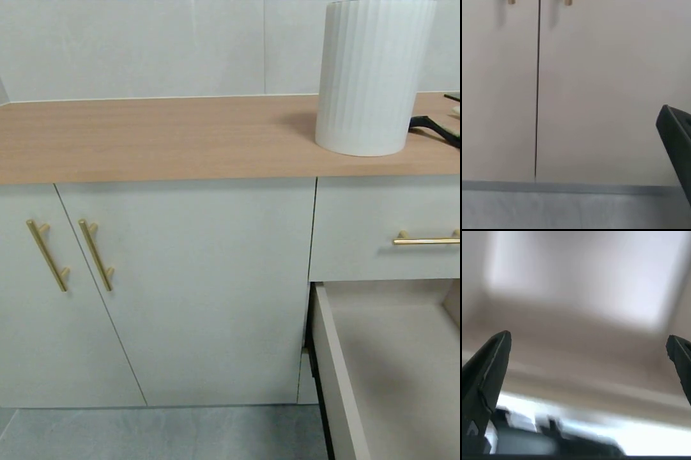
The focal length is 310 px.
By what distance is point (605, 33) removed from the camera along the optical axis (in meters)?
0.514

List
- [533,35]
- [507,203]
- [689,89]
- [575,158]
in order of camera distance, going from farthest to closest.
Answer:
[507,203] > [575,158] > [689,89] > [533,35]

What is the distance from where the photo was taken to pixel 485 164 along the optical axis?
69.4 centimetres

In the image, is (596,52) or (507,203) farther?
(507,203)

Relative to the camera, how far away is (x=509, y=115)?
0.606 meters

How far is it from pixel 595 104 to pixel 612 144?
11.7 cm

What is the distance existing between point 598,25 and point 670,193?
0.582 m

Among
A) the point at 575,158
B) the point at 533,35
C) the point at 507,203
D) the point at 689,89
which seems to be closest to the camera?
the point at 533,35

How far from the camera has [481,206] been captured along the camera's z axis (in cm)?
79.8

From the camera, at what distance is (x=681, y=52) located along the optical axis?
1.802 ft

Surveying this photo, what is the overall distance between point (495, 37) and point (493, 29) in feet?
0.045

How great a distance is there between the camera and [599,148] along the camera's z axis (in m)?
0.685

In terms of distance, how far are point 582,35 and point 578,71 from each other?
0.225 ft

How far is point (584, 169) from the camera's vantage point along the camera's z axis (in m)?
0.730

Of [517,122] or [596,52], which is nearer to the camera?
[596,52]

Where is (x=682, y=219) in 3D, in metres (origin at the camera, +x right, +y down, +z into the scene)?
(0.272, 0.276, 0.853)

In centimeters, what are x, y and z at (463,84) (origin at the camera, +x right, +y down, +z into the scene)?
(-20.9, -5.5, 54.9)

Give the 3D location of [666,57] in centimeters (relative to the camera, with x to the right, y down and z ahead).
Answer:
(14.4, -9.4, 55.3)

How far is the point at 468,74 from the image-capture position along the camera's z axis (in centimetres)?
53.5

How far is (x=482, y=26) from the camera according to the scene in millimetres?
481

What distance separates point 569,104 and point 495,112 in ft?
0.481

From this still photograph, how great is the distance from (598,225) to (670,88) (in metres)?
0.408

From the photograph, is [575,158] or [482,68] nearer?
[482,68]
